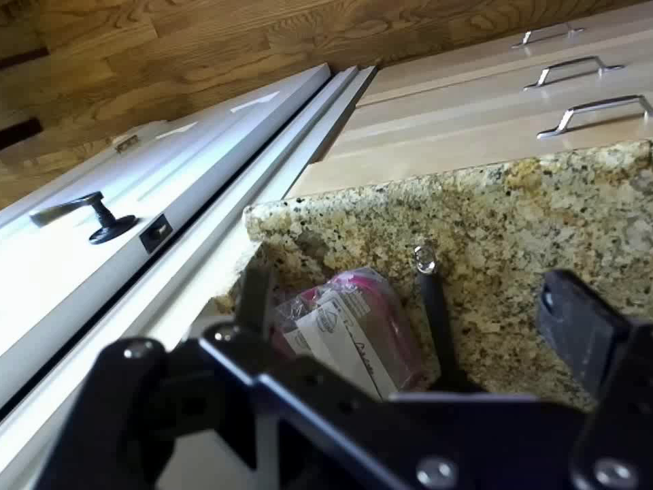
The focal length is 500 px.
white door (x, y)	(47, 273)
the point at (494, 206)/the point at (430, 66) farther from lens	The point at (430, 66)
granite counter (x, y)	(612, 231)
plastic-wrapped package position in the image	(347, 327)
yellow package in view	0
